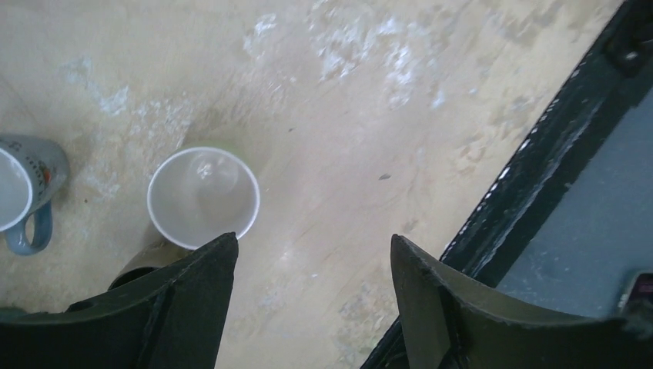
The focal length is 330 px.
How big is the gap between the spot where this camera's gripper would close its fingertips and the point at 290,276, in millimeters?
267

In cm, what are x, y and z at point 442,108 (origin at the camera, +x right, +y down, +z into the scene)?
(13.3, -9.4, 39.6)

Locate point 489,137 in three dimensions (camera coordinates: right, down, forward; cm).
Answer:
(20.3, -6.5, 42.4)

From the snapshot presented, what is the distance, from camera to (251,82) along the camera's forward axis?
0.332 m

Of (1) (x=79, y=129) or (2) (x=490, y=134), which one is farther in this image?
(2) (x=490, y=134)

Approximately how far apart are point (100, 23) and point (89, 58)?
0.032 metres

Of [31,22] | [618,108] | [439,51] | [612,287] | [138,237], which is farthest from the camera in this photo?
[612,287]

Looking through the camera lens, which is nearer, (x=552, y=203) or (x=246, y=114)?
(x=246, y=114)

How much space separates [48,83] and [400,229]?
39.1 cm

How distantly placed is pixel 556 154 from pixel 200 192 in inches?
18.30

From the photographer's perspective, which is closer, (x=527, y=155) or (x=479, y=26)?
(x=479, y=26)

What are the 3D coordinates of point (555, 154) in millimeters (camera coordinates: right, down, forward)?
(311, -46, 455)

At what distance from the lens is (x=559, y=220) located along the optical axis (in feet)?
1.587

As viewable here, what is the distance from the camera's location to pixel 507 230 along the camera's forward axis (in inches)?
18.18

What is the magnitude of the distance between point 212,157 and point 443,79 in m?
0.275

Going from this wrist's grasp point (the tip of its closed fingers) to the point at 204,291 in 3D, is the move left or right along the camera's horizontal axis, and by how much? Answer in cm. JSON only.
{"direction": "left", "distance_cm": 3.4}

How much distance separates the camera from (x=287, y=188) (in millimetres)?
370

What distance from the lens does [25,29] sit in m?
0.275

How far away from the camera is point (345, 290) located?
425 millimetres

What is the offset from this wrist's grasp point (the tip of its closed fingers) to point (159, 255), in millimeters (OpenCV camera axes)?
(-143, 36, 141)

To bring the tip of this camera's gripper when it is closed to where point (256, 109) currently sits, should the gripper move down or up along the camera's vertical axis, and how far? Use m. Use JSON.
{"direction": "up", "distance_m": 0.104}

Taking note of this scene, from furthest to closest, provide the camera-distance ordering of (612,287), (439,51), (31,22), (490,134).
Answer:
(612,287) → (490,134) → (439,51) → (31,22)

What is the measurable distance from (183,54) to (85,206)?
0.176 m

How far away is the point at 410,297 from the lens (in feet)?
0.371

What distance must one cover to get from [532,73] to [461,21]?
123mm

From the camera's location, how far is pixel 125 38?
0.294 meters

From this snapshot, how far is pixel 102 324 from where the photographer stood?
0.198 feet
